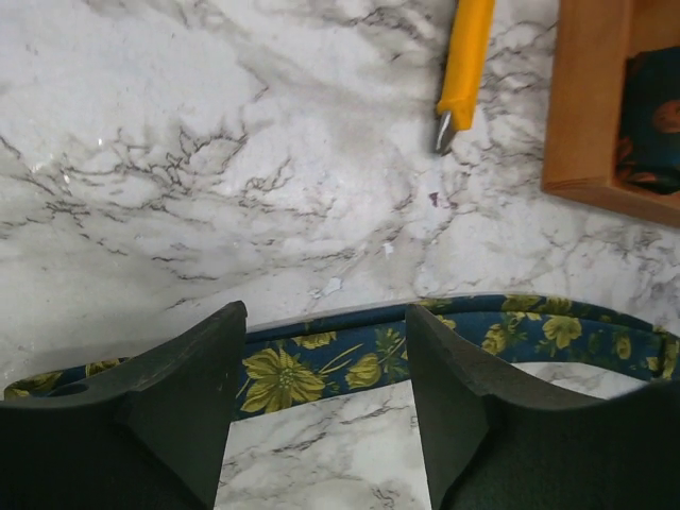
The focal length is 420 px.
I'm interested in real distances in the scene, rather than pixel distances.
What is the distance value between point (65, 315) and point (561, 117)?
324mm

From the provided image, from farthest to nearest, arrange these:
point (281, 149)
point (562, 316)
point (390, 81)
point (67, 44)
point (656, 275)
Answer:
point (656, 275)
point (562, 316)
point (390, 81)
point (281, 149)
point (67, 44)

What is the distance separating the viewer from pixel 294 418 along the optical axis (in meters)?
0.219

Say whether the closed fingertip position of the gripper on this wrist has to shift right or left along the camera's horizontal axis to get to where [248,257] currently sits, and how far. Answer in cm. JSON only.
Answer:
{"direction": "left", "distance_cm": 3.9}

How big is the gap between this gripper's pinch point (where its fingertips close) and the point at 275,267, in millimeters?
68

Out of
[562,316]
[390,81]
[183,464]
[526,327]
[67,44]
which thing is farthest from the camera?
[562,316]

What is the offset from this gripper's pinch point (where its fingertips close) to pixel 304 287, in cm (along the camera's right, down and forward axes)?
(-1.4, -0.5, 6.8)

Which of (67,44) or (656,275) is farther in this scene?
(656,275)

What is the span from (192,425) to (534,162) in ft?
0.958

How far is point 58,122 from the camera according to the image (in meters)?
0.161

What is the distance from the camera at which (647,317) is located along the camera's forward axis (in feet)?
1.299

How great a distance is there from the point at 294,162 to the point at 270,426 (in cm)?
13.5

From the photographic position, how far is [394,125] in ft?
0.787

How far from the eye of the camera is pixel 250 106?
0.198 metres

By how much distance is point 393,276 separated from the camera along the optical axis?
9.66 inches

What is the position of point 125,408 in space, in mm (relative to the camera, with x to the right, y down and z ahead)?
(-36, 24, 67)

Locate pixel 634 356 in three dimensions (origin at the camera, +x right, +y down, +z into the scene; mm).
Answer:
(256, 85, 362)

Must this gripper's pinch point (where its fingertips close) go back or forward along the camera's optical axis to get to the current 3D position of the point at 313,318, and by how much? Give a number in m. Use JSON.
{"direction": "forward", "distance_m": 0.072}

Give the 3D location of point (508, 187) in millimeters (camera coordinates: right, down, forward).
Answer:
(115, -51, 290)

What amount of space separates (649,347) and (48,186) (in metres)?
0.461

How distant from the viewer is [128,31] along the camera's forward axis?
0.563 feet

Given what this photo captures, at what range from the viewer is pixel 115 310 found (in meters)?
0.175

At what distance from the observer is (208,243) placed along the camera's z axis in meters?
0.192

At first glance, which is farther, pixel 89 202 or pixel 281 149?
pixel 281 149

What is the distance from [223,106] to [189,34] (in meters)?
0.033

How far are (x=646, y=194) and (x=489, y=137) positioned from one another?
12.0 cm

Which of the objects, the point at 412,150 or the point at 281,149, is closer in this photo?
the point at 281,149
